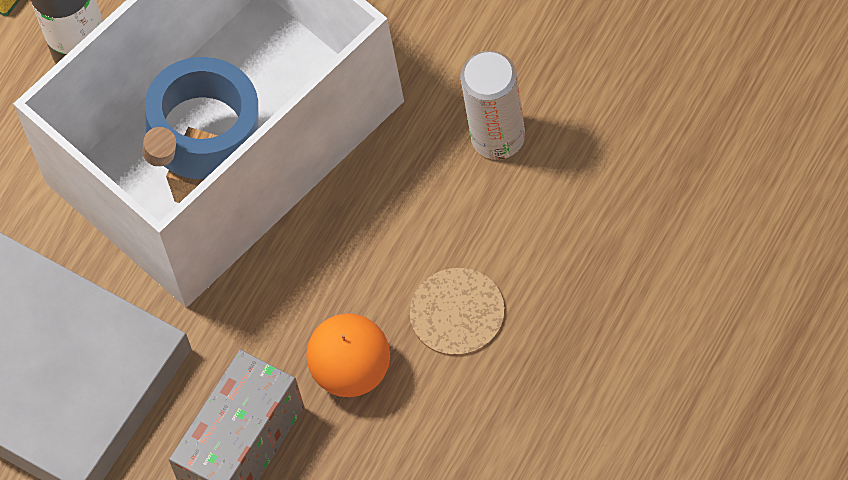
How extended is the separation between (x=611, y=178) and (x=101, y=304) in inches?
19.91

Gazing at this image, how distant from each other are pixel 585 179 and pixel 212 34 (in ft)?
1.332

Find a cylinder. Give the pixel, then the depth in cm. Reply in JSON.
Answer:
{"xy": [159, 146], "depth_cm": 355.8}

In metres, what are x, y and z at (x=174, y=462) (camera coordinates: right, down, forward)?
(-0.230, 0.205, 3.497)

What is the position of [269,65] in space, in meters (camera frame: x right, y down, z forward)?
(-0.153, -0.172, 3.745)

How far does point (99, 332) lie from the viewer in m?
3.596

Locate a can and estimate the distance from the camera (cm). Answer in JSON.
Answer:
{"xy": [493, 104], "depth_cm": 357.1}

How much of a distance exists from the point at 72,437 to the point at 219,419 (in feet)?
0.483

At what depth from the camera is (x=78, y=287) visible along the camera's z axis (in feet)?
11.871

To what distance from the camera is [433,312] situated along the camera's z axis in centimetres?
361.3

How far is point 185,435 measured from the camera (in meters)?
3.507

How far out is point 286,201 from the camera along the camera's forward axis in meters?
3.659

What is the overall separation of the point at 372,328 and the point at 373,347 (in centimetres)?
2.1

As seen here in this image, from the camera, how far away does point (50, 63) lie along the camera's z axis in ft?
12.373

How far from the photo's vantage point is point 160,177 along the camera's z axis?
12.147 feet

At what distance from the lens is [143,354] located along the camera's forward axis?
3.582 m
